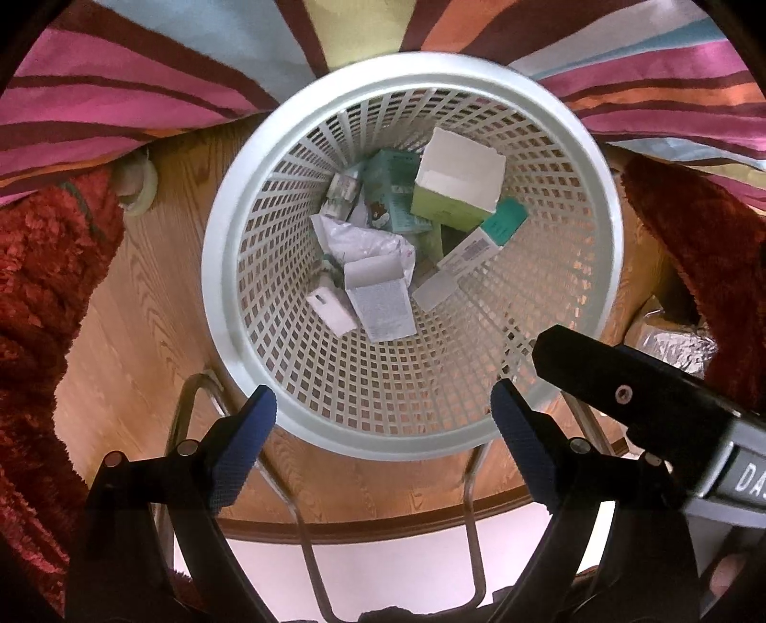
(1) Looking at the gripper camera image, is the small white box @ (376, 286) wider than 70mm? Answer yes or no.
Solution: No
(2) In the photo, compared with the small white box @ (376, 286), is the white lattice waste basket @ (408, 398) down or up?
Solution: Down
(3) In the image, should the teal-ended carton @ (490, 236) move up or down to reach the white lattice waste basket @ (408, 398)?
Solution: Down
